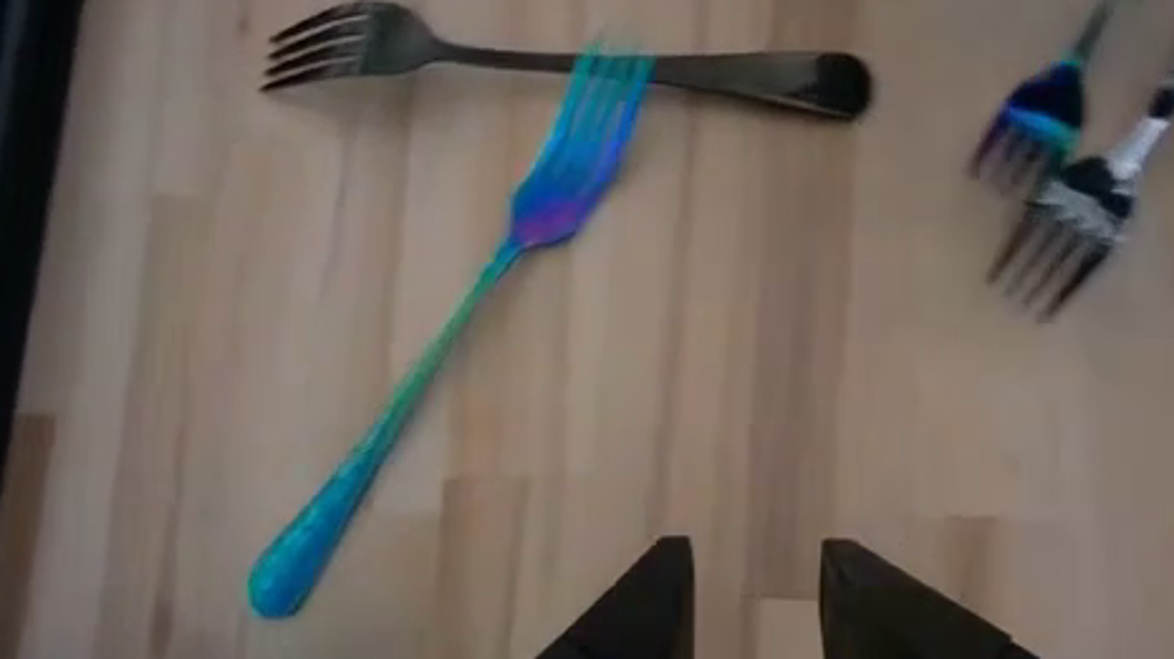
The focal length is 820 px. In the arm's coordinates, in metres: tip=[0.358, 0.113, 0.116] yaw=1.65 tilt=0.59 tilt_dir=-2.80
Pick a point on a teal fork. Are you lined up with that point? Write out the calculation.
Teal fork: pixel (369, 458)
Going straight down, the gripper lands at: (817, 604)
Error right in the picture ≈ -0.135 m
Error up in the picture ≈ 0.044 m
Picture right, in the arm's axes = (cos(yaw), sin(yaw)) = (cos(1.65), sin(1.65)) = (-0.079, 0.997)
Picture up, in the arm's axes = (-sin(yaw), cos(yaw)) = (-0.997, -0.079)
Move = error right · picture right + error up · picture up = -0.135 · (-0.079, 0.997) + 0.044 · (-0.997, -0.079) = (-0.033, -0.138) m
Goal = tip + move = (0.358, 0.113) + (-0.033, -0.138) = (0.325, -0.025) m
Distance to move = √((-0.033)² + (-0.138)²) = 0.142 m
Lined up (within 0.02 m)? 0.142 ≥ 0.02, so no
